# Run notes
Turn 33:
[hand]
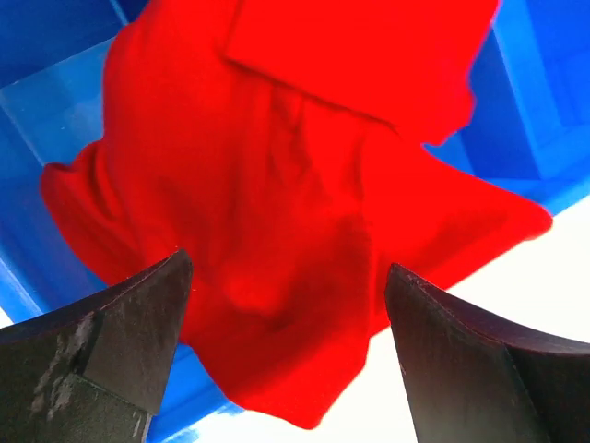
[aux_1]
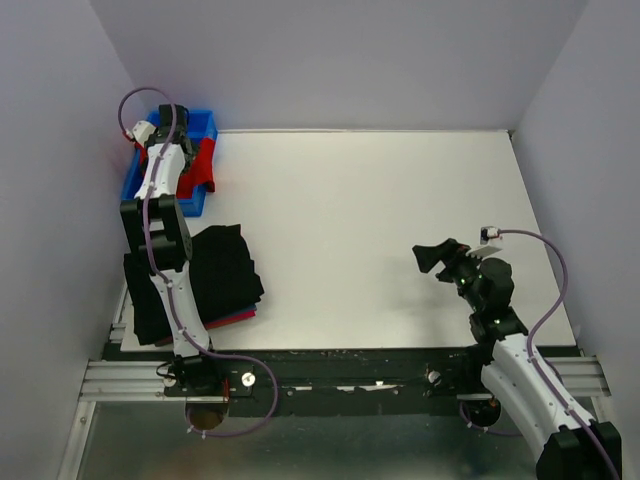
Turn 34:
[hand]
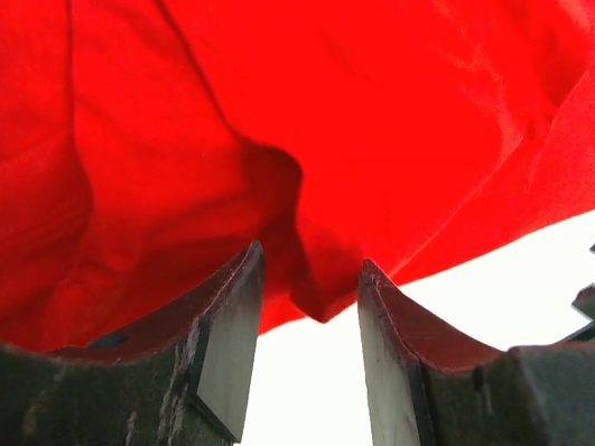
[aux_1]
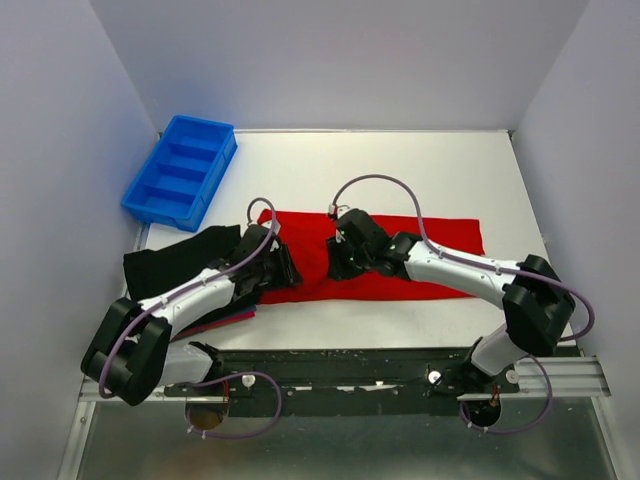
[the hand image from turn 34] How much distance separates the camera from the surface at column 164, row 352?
71 millimeters
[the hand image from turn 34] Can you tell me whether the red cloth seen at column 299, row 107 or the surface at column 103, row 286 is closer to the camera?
the surface at column 103, row 286
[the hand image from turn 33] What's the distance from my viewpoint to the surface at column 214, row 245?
166 millimeters
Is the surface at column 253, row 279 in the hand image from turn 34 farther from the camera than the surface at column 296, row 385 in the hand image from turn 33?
no
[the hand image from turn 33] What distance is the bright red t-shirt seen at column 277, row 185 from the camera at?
164 millimeters
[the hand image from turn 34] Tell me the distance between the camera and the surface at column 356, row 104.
158 millimeters
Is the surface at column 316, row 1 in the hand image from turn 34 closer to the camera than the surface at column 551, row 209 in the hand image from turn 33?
yes
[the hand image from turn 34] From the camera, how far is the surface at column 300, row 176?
159 millimeters
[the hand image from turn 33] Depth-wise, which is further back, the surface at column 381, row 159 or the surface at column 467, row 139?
the surface at column 467, row 139
